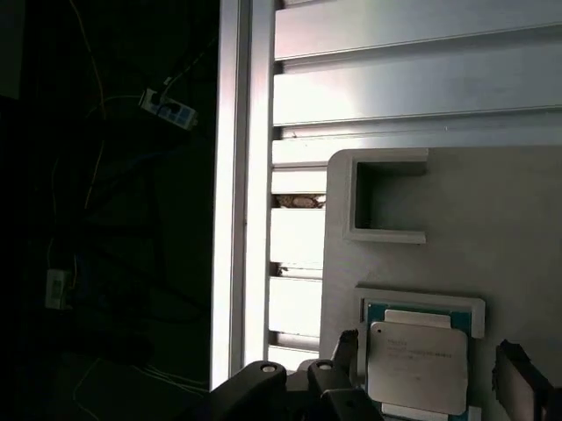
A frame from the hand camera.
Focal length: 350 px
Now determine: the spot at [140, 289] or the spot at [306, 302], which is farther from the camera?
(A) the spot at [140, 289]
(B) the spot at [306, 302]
(A) the spot at [140, 289]
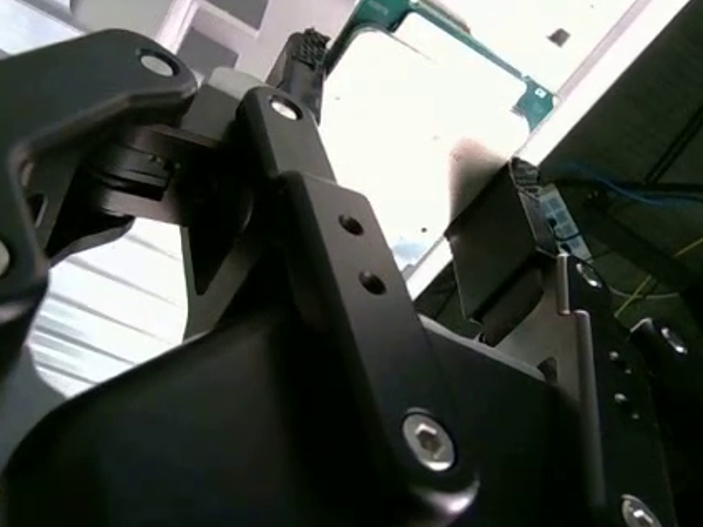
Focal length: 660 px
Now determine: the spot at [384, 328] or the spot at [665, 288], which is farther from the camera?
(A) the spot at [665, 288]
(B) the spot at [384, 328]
(A) the spot at [665, 288]
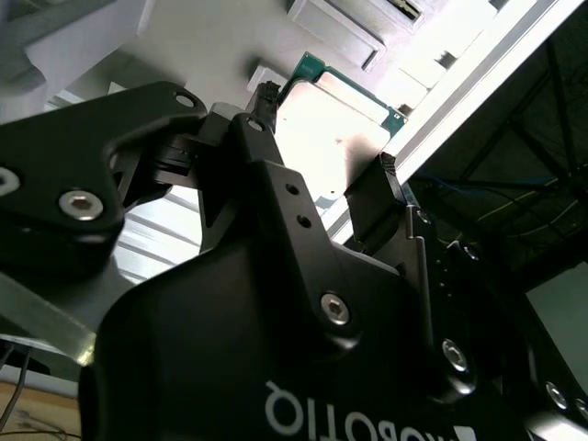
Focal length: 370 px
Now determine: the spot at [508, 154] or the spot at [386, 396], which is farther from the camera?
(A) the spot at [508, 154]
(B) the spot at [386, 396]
(A) the spot at [508, 154]
